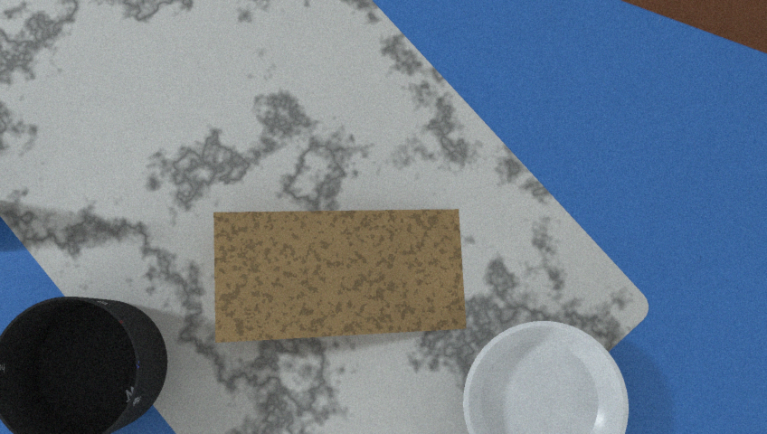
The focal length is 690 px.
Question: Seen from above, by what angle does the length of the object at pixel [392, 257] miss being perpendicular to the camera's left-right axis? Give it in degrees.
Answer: 85

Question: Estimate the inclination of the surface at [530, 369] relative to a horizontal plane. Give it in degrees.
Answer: 0

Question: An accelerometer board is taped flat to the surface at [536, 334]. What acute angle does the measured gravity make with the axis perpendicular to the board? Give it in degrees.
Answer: 45

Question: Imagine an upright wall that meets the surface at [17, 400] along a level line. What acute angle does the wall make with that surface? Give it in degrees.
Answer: 1

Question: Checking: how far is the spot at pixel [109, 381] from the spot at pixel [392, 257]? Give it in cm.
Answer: 21

